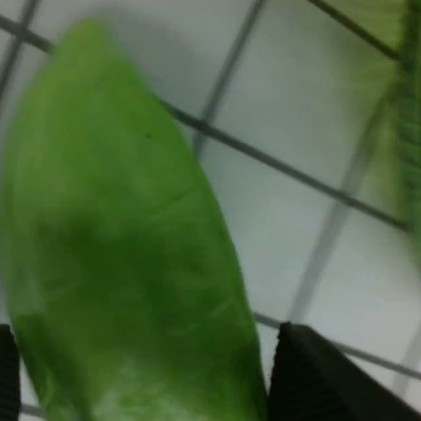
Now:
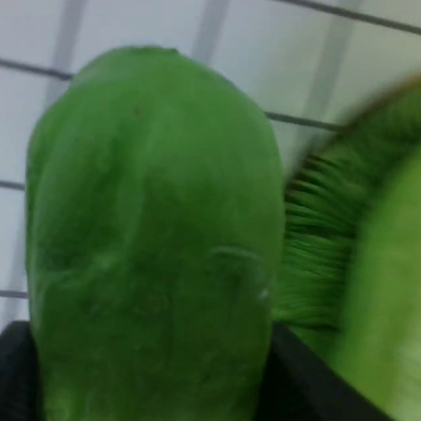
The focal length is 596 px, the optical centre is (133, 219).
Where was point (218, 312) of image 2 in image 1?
moved
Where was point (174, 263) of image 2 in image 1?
moved
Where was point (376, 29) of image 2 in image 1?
out of view
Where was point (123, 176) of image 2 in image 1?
moved
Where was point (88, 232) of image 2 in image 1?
moved
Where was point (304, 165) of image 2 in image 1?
out of view
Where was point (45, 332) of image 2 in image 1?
on the gripper
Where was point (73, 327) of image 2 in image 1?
moved
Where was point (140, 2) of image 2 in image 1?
out of view
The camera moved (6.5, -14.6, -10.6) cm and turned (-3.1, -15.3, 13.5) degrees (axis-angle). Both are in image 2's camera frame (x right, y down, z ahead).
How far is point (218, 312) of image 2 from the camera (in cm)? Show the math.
Same point in image 1: it moved, so can't triangulate
Estimated depth ≈ 9.1 cm
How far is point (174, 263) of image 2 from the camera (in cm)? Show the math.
Same point in image 1: it moved, so can't triangulate
Estimated depth ≈ 8.9 cm
